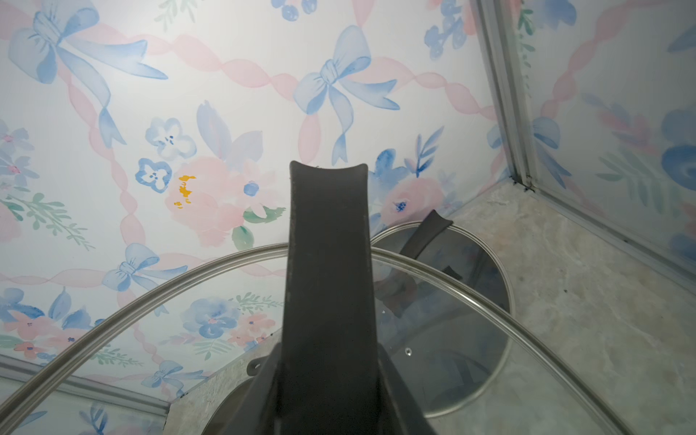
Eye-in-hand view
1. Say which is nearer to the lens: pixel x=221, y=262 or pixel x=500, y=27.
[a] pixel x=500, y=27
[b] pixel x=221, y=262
[b] pixel x=221, y=262
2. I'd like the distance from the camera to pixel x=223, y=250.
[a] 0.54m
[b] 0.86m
[a] 0.54m
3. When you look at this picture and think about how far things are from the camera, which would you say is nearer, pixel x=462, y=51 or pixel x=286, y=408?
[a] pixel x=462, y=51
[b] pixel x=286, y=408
[b] pixel x=286, y=408
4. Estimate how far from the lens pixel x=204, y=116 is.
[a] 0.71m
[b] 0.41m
[b] 0.41m
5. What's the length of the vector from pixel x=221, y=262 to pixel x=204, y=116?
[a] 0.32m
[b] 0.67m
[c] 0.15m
[a] 0.32m
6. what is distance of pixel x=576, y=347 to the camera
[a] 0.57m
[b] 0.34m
[b] 0.34m
